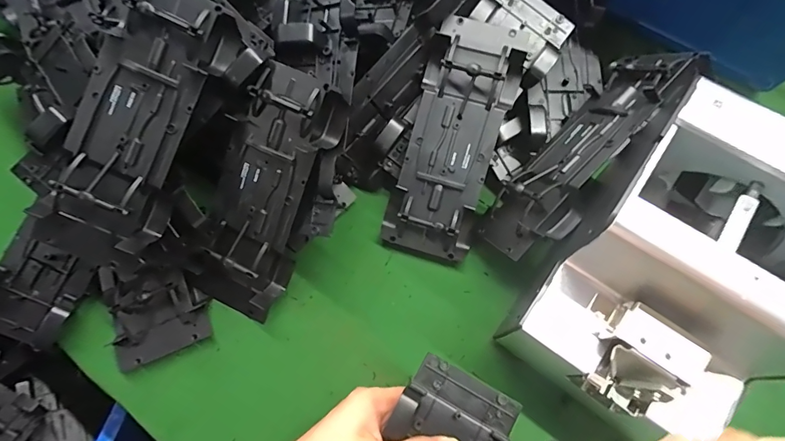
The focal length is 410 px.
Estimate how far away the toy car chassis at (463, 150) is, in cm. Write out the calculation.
Edges: (488, 23), (420, 251)
Physical size ≈ 20.1 cm
Apparent size = √((488 - 420)² + (251 - 23)²) = 238 px
Distance = focal length · physical size / apparent size = 410 · 20.1 / 238 = 34.6 cm
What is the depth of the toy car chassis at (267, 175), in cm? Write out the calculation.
Edges: (280, 63), (247, 315)
Physical size ≈ 19.5 cm
Apparent size = √((280 - 247)² + (315 - 63)²) = 254 px
Distance = focal length · physical size / apparent size = 410 · 19.5 / 254 = 31.5 cm
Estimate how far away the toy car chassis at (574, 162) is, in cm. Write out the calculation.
Edges: (689, 52), (508, 257)
Physical size ≈ 20.9 cm
Apparent size = √((689 - 508)² + (257 - 52)²) = 273 px
Distance = focal length · physical size / apparent size = 410 · 20.9 / 273 = 31.4 cm
